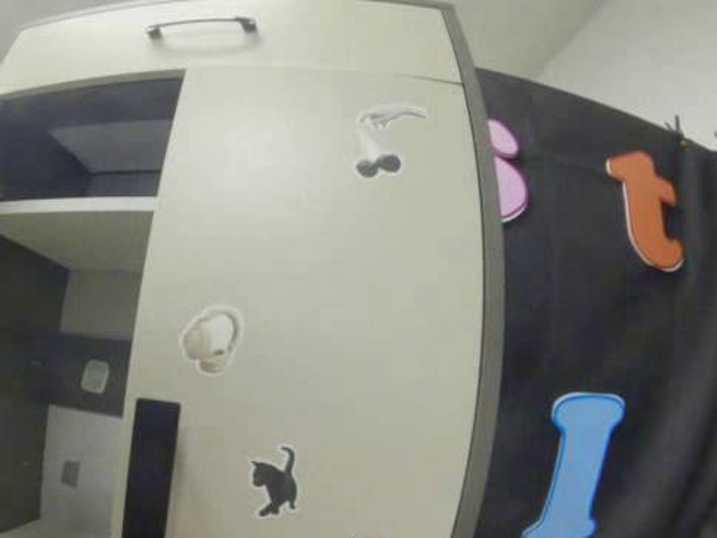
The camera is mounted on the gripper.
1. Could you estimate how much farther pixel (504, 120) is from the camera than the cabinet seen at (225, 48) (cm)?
About 39.0 centimetres
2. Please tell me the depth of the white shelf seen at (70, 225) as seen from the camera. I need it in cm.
About 40.0 centimetres
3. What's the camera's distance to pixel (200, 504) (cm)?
About 26.3 centimetres
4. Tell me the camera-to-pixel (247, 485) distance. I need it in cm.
About 27.1 centimetres
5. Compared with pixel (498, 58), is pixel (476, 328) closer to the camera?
Yes
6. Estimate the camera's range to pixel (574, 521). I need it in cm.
About 64.9 centimetres
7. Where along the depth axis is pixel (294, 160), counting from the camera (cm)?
About 35.3 centimetres
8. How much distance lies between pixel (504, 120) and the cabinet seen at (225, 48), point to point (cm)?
About 55.1 centimetres
